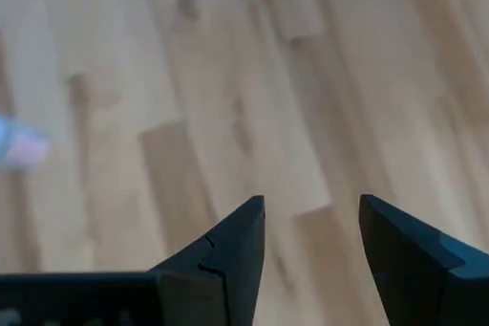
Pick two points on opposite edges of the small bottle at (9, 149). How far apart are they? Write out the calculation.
Actual span ≈ 3.3 cm
Edge pixels: (8, 167), (13, 121)
Span in the image = sqrt((13 - 8)^2 + (167 - 121)^2) = 46 px
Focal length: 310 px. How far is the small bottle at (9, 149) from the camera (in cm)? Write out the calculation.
Depth = focal length * actual span / span in the image = 310 * 3.3 / 46 = 22.2 cm
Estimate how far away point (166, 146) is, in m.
0.25
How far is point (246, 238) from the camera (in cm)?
7.5
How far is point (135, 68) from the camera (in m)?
0.26
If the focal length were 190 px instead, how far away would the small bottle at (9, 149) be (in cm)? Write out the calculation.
Depth = focal length * actual span / span in the image = 190 * 3.3 / 46 = 13.6 cm
